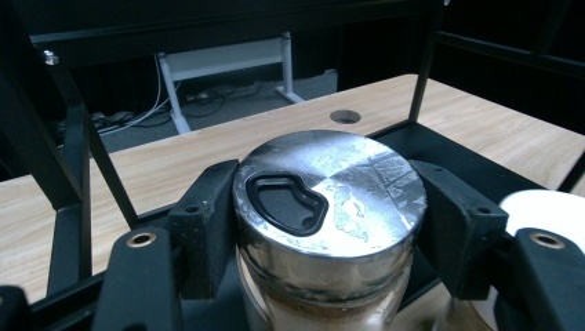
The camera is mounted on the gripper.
- distance the surface at x=204, y=266 to the surface at x=309, y=306: 29mm
- closer: the surface at x=439, y=231 or the surface at x=549, y=61: The surface at x=439, y=231
- depth reading for the surface at x=156, y=166: 363mm
- the surface at x=438, y=247 camera depth: 81mm
